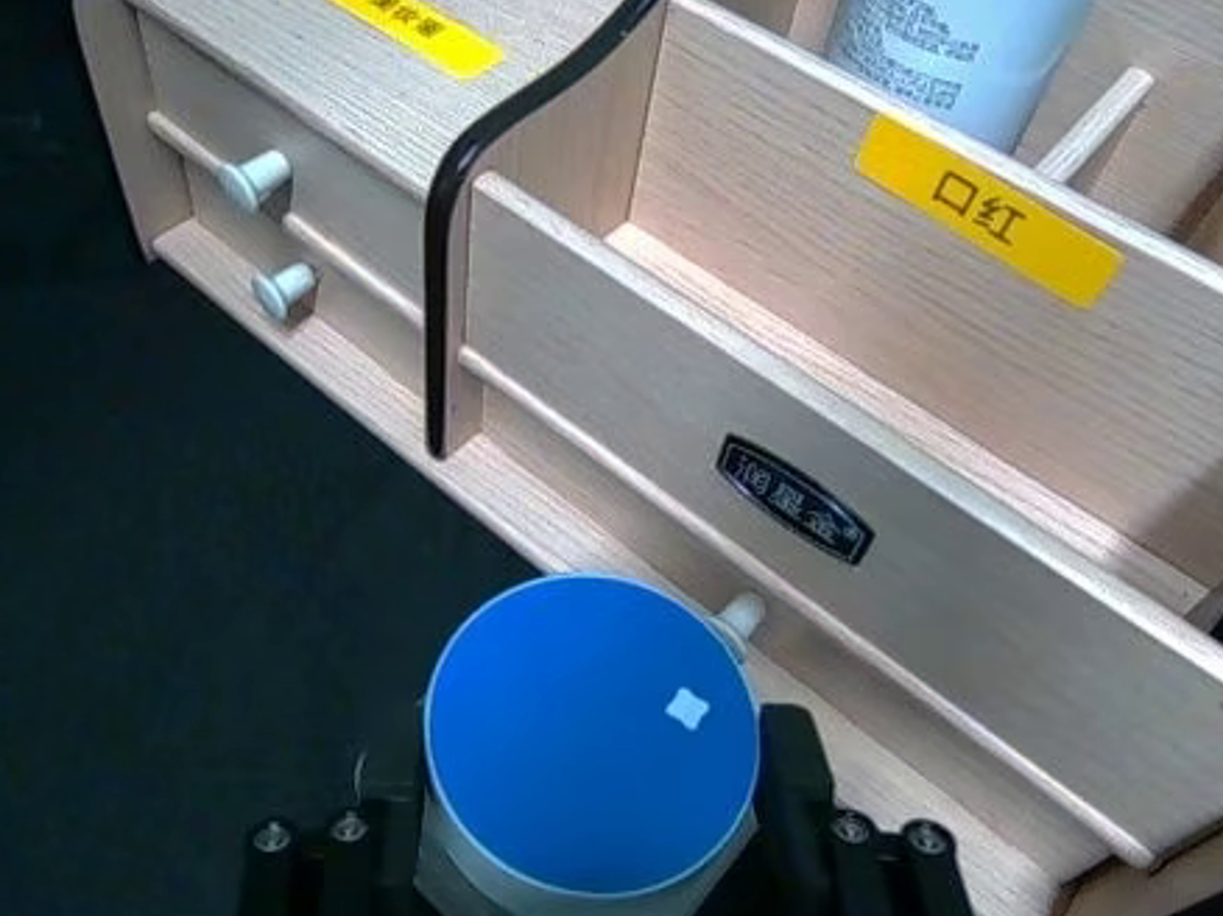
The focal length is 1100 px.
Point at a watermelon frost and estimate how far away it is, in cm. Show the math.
Position in the image: (587, 747)
Edges: (426, 770), (756, 782)
Apparent size = √((756 - 426)² + (782 - 770)²) = 330 px
Real size ≈ 4.5 cm
Distance from the camera = focal length · real size / apparent size = 1100 · 4.5 / 330 = 15.0 cm
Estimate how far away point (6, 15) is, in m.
0.370
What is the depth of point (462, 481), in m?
0.262
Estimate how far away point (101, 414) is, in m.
0.270
